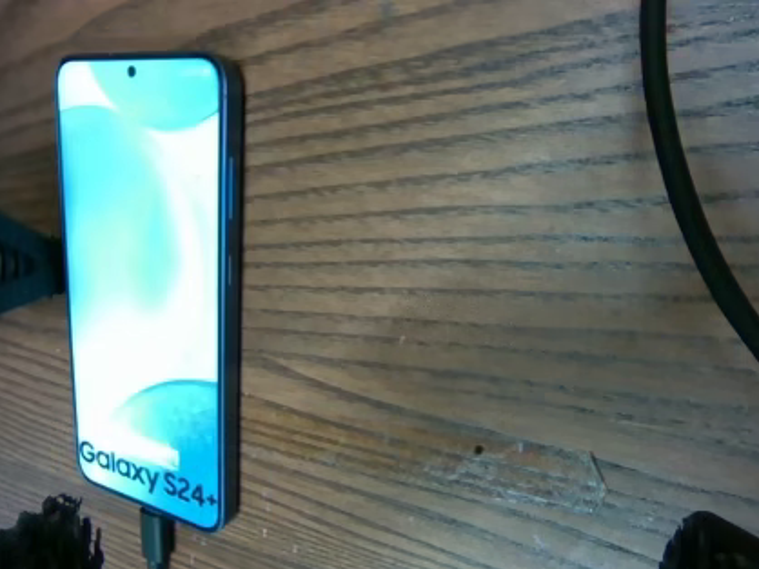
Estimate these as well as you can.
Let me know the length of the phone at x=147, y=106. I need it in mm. Around 154 mm, longest side.
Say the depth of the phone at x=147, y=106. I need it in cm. Approximately 18.3 cm.
